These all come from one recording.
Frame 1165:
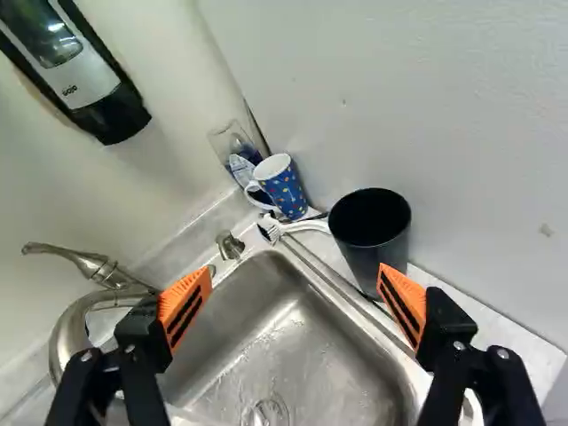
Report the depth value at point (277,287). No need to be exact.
It's roughly 0.56 m from the lens.
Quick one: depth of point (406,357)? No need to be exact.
Estimated at 0.28 m.
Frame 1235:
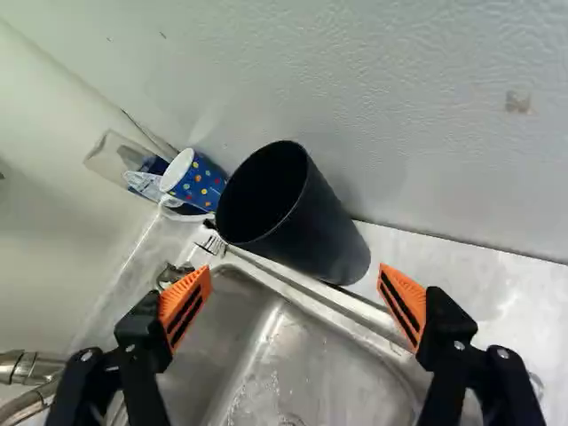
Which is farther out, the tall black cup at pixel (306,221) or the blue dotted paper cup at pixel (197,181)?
My answer is the blue dotted paper cup.
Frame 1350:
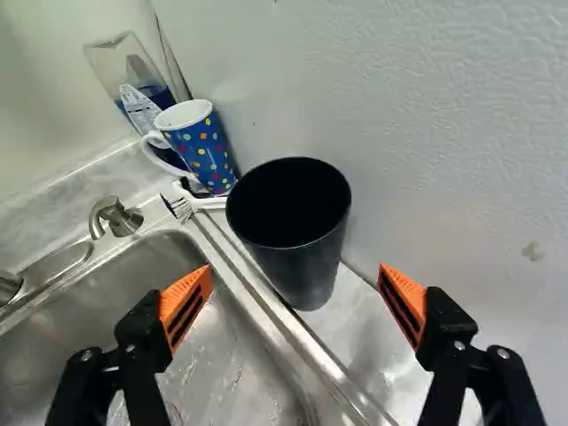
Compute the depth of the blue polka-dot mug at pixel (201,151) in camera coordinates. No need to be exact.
About 0.33 m from the camera.
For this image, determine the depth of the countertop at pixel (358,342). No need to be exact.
0.24 m from the camera.
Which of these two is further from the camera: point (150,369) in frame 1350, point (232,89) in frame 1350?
Probably point (232,89) in frame 1350.
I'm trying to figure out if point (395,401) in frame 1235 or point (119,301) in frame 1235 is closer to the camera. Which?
point (395,401) in frame 1235
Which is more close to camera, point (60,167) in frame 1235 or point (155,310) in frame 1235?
Point (155,310) in frame 1235 is closer to the camera.
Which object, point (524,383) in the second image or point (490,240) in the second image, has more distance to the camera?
My answer is point (490,240) in the second image.
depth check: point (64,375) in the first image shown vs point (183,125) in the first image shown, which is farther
point (183,125) in the first image shown
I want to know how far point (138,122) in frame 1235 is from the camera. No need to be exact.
It's roughly 0.38 m from the lens.
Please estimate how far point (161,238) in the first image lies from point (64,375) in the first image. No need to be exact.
The distance is about 0.49 m.
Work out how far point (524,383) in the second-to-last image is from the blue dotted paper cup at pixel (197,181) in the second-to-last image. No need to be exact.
The distance is about 0.39 m.
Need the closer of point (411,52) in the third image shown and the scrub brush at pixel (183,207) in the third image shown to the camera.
The closer one is point (411,52) in the third image shown.
